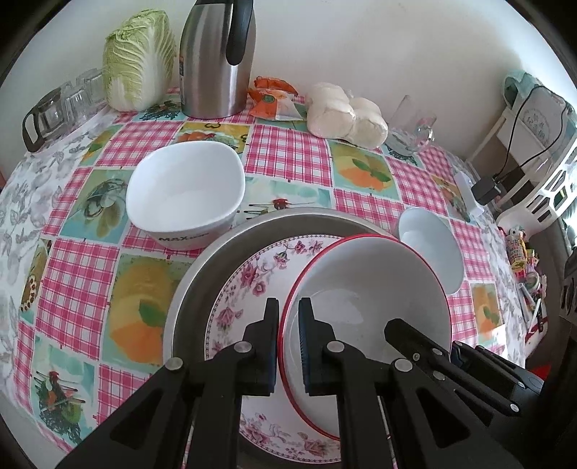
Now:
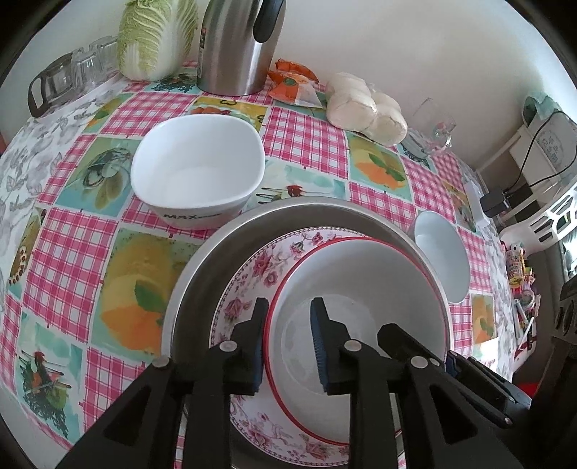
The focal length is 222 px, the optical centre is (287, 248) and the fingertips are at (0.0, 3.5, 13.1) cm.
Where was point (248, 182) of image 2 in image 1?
[231, 201]
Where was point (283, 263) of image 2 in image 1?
[269, 273]
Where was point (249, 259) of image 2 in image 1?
[236, 271]
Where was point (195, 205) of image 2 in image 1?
[185, 227]
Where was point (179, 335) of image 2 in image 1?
[177, 345]
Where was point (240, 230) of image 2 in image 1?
[227, 246]
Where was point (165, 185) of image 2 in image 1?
[157, 211]
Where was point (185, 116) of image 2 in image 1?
[171, 145]
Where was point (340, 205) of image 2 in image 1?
[324, 214]
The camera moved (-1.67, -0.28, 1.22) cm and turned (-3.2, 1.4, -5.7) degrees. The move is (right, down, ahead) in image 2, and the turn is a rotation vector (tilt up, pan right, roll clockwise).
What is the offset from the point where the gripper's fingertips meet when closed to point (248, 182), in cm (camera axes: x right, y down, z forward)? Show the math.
In image 1: (231, 201)
Lens distortion: small
Without the rotation = (231, 201) rotated by (3.2, -1.4, 5.7) degrees = (230, 182)
Disparity in x = 230 − 248 = -18 px
Pixels from centre = 230 − 287 = -57 px
Depth = (focal length × move right − pixels from centre × move ahead) ÷ disparity = (222 × (-1.67) − (-57) × 1.22) ÷ (-18) = (-370.74 − (-69.54)) ÷ (-18) = -301.2 ÷ (-18) = 16.7 cm
Right of the camera ≈ -3.1 cm
Down from the camera ≈ -5.2 cm
From the fingertips = (right, down, depth) − fingertips = (-3.1, -5.2, 16.7) − (0.0, 3.5, 13.1) = (-3.1, -8.7, 3.6) cm
Between the fingers? no
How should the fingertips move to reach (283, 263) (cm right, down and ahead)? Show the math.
In image 1: (269, 273)
Lens distortion: small
Without the rotation = (269, 273) rotated by (3.2, -1.4, 5.7) degrees = (262, 258)
Disparity in x = 262 − 283 = -21 px
Pixels from centre = 262 − 287 = -25 px
Depth = (focal length × move right − pixels from centre × move ahead) ÷ disparity = (222 × (-1.67) − (-25) × 1.22) ÷ (-21) = (-370.74 − (-30.5)) ÷ (-21) = -340.24 ÷ (-21) = 16.2 cm
Right of the camera = (x − centre x) × depth ÷ focal length = (283 − 287) × 16.2 ÷ 222 = -0.3 cm
Down from the camera = (y − centre y) × depth ÷ focal length = (263 − 248) × 16.2 ÷ 222 = 1.1 cm
From the fingertips = (right, down, depth) − fingertips = (-0.3, 1.1, 16.2) − (0.0, 3.5, 13.1) = (-0.3, -2.4, 3.1) cm
Between the fingers? no
